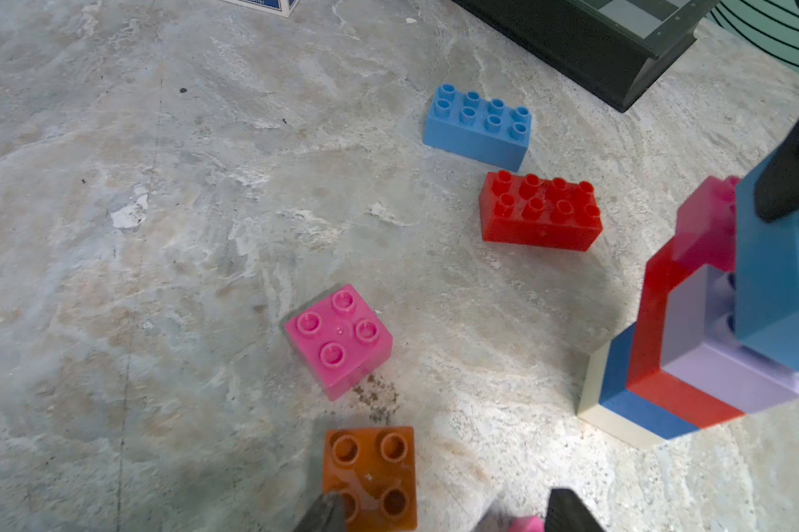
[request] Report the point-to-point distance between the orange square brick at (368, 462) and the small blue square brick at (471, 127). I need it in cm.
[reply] 18.1
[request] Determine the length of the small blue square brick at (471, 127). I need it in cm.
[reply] 6.3
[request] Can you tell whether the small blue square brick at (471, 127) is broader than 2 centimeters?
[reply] yes
